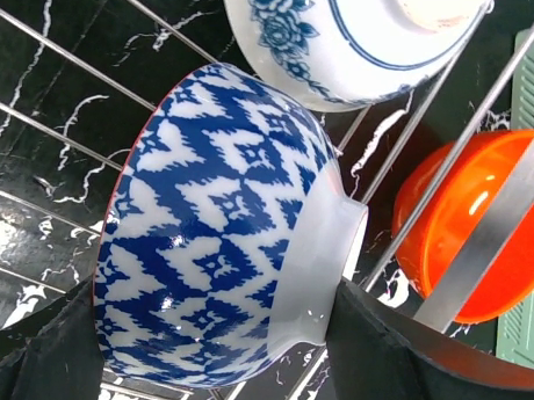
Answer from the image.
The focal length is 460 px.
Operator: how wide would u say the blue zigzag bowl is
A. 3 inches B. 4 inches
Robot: A. 3 inches
